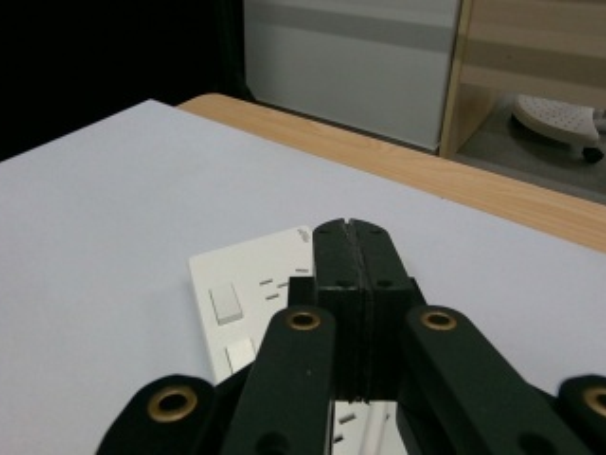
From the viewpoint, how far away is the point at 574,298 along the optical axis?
0.836 feet

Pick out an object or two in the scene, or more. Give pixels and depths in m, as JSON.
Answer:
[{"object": "white table", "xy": [53, 247], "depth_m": 0.322}, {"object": "pale cabinet", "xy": [347, 57], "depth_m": 1.438}, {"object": "white power strip", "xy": [252, 292], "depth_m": 0.242}]

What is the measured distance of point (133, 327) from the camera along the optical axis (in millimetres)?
258

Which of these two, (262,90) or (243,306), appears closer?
(243,306)

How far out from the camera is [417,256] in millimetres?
291

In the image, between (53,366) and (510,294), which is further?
(510,294)

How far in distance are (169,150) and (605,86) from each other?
46.88 inches

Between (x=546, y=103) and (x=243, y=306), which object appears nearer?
(x=243, y=306)

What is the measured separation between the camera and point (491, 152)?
153.2 centimetres

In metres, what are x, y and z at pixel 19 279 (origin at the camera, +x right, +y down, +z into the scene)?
(-0.202, 0.037, 0.297)

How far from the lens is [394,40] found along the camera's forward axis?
1.318 metres

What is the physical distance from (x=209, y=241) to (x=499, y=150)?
4.943 ft

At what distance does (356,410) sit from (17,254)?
284 millimetres

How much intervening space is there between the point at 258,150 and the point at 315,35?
1203 mm

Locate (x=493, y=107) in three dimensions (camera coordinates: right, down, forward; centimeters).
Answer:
(82.8, -52.3, 176.6)

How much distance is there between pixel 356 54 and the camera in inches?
55.48

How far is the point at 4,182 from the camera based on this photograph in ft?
1.312

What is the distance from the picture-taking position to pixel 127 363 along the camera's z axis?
23.8cm
